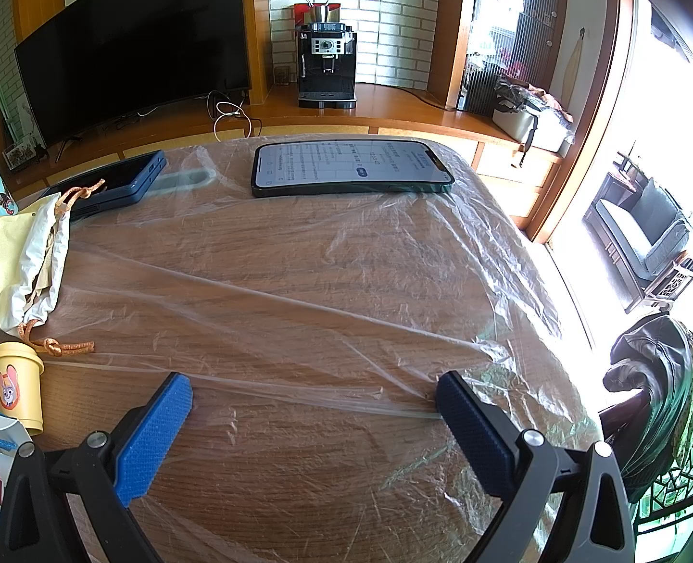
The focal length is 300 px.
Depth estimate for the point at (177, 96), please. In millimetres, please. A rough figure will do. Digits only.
956
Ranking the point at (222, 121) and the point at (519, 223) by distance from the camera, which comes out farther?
point at (519, 223)
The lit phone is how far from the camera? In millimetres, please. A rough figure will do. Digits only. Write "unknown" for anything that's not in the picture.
197
